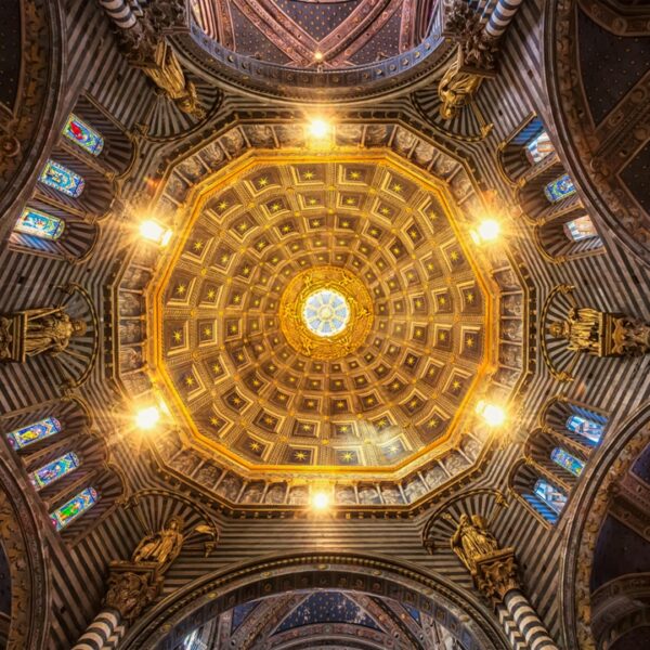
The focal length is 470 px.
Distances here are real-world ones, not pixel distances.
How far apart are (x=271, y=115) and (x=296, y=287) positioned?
12568 mm

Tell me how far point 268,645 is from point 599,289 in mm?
21854

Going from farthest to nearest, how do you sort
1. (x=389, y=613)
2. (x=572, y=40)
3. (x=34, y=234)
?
(x=389, y=613) → (x=34, y=234) → (x=572, y=40)

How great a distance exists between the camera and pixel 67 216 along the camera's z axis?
17.4 m

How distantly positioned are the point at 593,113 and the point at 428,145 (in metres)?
6.83

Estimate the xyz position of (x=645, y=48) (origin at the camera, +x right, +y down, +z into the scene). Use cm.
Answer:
(939, -812, 1380)

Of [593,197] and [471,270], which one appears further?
[471,270]

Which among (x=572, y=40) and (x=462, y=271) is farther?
(x=462, y=271)

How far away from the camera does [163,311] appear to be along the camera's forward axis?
23812mm

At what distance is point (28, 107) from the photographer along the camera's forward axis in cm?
1370

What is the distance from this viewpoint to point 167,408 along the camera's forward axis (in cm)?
2361

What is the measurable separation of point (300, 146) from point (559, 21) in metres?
10.9

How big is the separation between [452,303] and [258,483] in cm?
1416

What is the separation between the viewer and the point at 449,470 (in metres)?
22.9

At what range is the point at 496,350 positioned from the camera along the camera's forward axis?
22922 millimetres

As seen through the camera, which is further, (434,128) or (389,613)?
(389,613)

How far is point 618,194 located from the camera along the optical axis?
1437 cm

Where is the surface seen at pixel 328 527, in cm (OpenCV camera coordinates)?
(17, 890, 2073)

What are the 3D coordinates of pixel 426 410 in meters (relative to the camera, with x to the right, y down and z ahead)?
(5.86, 4.92, 27.23)

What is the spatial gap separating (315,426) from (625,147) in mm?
20939

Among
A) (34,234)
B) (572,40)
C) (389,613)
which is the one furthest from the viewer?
(389,613)

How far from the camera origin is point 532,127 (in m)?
17.0

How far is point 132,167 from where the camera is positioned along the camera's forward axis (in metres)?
18.3
